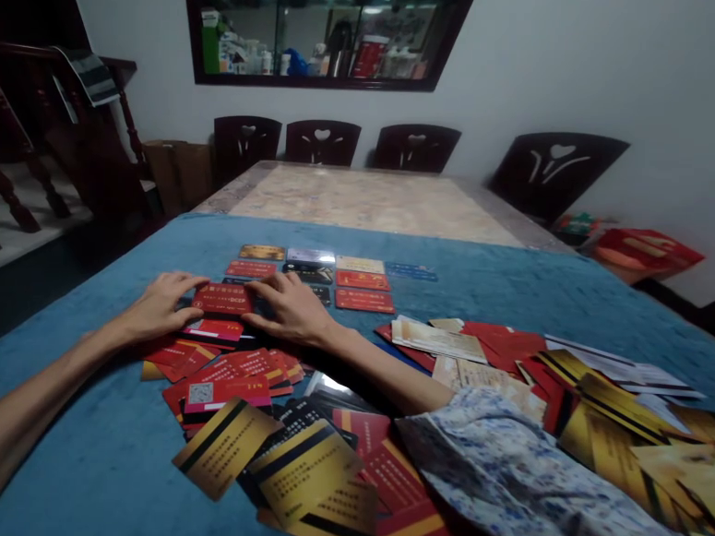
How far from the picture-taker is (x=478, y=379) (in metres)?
0.395

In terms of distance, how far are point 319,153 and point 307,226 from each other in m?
1.245

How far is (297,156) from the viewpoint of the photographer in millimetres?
1649

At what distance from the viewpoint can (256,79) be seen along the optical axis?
60.72 inches

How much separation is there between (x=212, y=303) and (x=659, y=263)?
2261 millimetres

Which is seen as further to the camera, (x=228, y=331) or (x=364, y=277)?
(x=364, y=277)

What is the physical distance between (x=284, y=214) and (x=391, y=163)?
49.98 inches

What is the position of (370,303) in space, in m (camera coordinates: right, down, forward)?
(0.014, 0.073, 0.481)

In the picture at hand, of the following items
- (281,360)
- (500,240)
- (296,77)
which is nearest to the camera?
(281,360)

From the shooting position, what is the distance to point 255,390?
0.286 metres

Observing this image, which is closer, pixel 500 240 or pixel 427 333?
pixel 427 333

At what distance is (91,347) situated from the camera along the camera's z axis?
0.210 m

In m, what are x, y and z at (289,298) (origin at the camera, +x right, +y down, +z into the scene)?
(-0.081, 0.049, 0.346)

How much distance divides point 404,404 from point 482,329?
23.6 cm

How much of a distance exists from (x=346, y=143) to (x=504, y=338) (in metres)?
1.631

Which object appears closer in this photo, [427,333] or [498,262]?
[427,333]

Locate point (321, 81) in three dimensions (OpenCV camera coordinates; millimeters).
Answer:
(-201, -1372, 1608)

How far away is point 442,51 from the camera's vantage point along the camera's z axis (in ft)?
5.179

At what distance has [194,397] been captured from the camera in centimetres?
26.2

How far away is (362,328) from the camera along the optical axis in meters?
0.427

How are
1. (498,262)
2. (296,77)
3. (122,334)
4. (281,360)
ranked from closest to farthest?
(122,334) < (281,360) < (498,262) < (296,77)

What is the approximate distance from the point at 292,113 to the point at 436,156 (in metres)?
0.860

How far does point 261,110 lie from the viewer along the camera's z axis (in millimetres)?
1612
